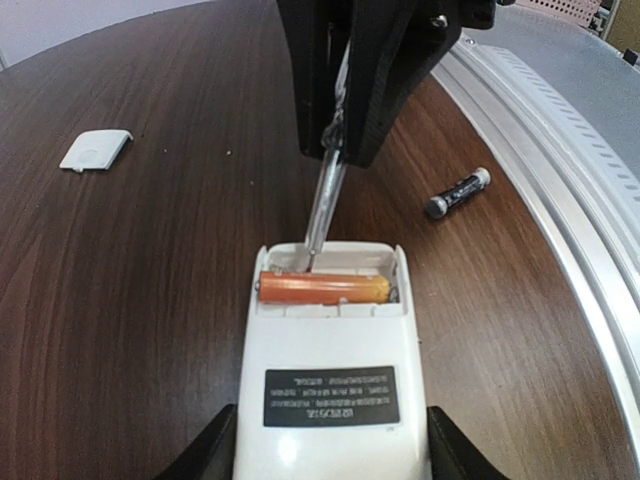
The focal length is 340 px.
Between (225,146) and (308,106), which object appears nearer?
(308,106)

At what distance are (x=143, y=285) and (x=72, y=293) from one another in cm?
4.0

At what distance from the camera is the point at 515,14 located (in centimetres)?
42.5

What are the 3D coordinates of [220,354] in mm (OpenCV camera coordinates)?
(-39, 38, 113)

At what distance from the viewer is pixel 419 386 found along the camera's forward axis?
0.088 metres

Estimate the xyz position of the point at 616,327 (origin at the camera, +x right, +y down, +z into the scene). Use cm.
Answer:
(13.5, 3.7, 11.6)

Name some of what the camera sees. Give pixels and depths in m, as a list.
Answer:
- screwdriver (325, 205): 0.111 m
- orange battery (325, 288): 0.107 m
- remote control (332, 340): 0.096 m
- metal rail (560, 150): 0.188 m
- counter (150, 300): 0.124 m
- small white cover (95, 150): 0.176 m

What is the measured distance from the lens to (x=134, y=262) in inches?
5.28

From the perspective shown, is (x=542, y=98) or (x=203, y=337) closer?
(x=203, y=337)

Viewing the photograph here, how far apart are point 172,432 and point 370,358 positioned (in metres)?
0.072

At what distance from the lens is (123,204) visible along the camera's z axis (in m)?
0.155

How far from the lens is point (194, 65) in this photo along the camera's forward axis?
9.91 inches

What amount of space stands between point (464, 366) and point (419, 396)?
0.112 ft

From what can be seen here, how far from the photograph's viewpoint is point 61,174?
0.172 metres

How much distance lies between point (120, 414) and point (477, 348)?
0.441ft

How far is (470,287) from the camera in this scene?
12.9 cm

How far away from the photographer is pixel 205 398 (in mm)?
103
